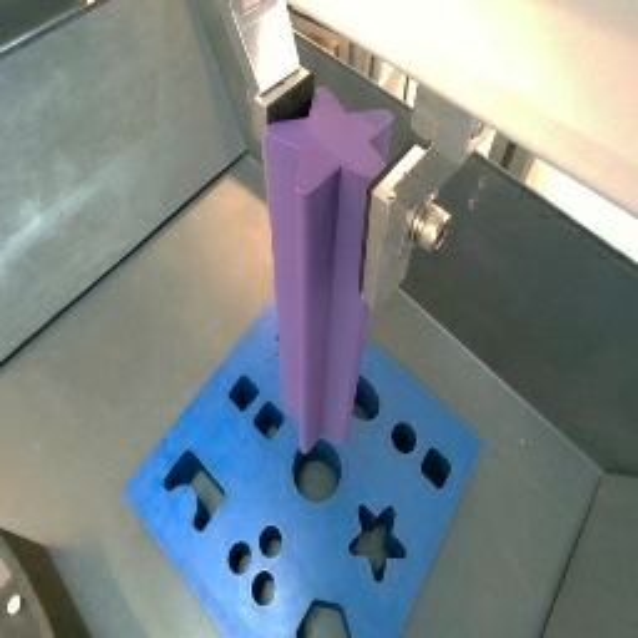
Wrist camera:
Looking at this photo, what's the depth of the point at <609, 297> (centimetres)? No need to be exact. About 31 cm from the camera.
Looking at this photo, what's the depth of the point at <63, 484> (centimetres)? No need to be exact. About 38 cm from the camera.
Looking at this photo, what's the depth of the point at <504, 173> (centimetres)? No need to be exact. About 33 cm from the camera.
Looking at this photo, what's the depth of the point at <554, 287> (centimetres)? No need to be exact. About 34 cm from the camera.
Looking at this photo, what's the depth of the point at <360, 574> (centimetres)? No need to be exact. About 30 cm from the camera.
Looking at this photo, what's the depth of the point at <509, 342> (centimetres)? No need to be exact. About 40 cm from the camera.
